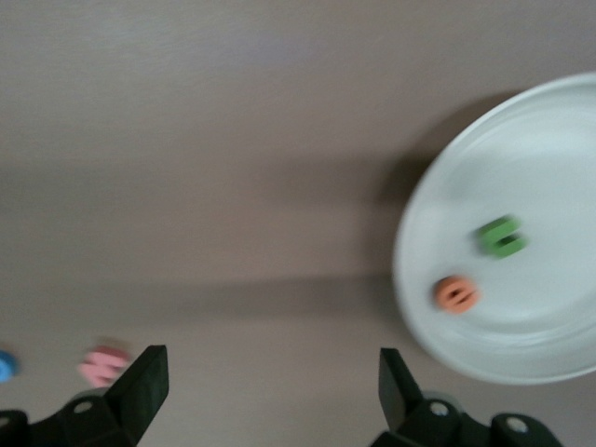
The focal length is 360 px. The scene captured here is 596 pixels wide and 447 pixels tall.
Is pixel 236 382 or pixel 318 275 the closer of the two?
pixel 318 275

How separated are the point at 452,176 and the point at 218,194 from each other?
0.15 meters

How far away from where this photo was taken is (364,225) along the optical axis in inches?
9.35

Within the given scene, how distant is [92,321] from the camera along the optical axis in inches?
10.39

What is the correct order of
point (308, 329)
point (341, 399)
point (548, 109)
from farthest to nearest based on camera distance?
point (341, 399), point (308, 329), point (548, 109)

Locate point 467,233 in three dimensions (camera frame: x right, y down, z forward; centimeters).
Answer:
(10.9, 0.5, 23.4)

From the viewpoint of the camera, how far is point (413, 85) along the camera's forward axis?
0.21 meters

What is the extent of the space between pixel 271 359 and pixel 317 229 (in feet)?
0.36

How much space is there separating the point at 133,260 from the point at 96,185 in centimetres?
5.5

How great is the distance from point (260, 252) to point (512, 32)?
0.20 metres

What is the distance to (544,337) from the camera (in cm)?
25.7

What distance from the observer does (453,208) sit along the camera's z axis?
227 millimetres

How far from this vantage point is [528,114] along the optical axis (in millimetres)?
205

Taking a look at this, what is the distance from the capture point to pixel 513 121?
0.21 metres

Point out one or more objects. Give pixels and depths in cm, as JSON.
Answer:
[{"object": "beige plate", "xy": [559, 139], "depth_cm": 21.3}]

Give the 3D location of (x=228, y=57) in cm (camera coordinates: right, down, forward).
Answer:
(-4.1, -9.6, 20.6)

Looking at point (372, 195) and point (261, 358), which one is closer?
point (372, 195)

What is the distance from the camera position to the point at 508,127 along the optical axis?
20.8 cm
